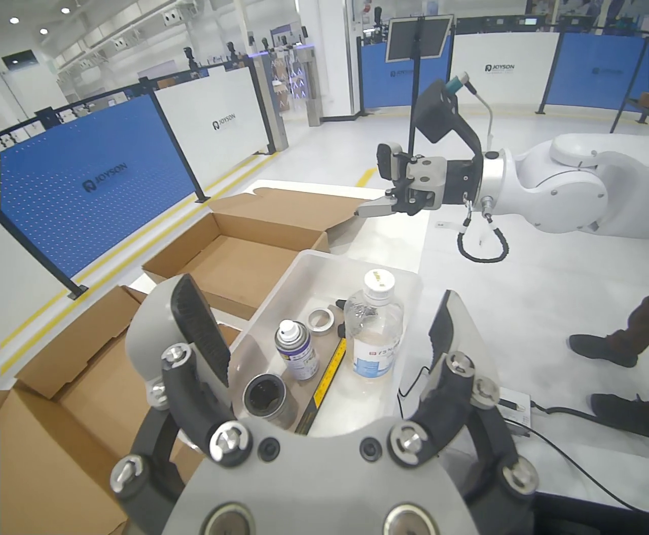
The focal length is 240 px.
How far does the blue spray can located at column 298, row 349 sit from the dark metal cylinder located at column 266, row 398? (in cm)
6.9
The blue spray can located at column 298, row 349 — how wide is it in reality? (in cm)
3.9
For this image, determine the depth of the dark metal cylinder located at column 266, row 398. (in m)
0.283
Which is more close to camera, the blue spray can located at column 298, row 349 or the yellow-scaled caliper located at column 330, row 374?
blue spray can
